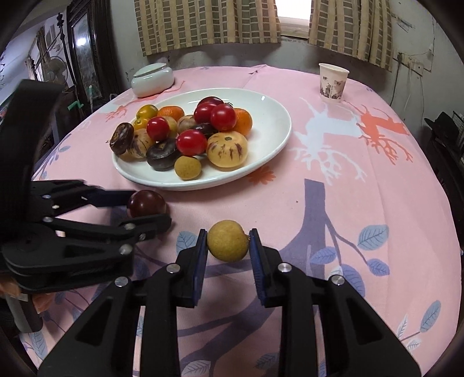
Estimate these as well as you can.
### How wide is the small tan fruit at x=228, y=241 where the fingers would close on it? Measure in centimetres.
2.5

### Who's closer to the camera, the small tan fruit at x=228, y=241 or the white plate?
small tan fruit

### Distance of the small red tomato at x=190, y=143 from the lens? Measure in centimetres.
17.0

